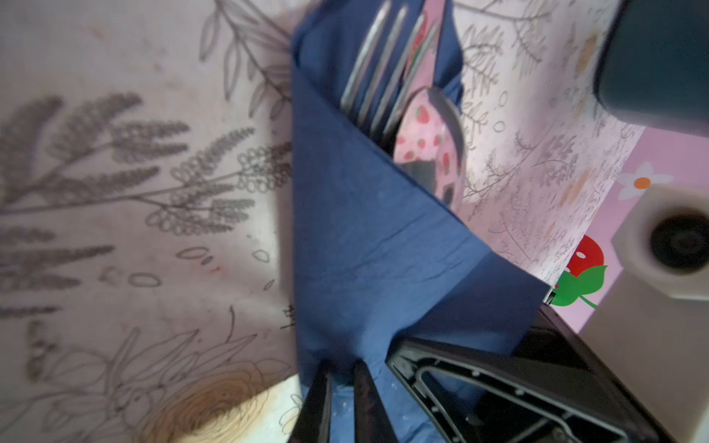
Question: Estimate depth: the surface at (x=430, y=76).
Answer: 7.2 centimetres, roughly.

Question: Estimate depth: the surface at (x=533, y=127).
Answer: 13.6 centimetres, roughly.

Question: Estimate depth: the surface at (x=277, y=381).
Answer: 9.2 centimetres, roughly.

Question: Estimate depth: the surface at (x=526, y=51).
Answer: 10.2 centimetres, roughly.

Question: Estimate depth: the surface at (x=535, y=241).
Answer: 24.4 centimetres, roughly.

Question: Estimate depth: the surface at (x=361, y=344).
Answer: 9.4 centimetres, roughly.

